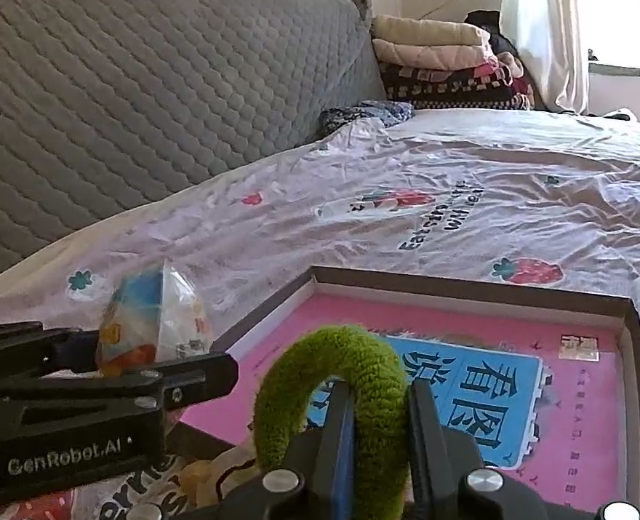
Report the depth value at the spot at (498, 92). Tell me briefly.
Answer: Close to 170.3 centimeters.
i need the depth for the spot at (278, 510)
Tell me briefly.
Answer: I'd say 6.8 centimeters.
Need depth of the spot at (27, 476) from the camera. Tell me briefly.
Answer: It's roughly 8.3 centimeters from the lens.
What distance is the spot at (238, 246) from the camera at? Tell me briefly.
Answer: 56.0 centimeters from the camera.
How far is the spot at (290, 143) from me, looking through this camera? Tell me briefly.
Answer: About 128.9 centimeters from the camera.
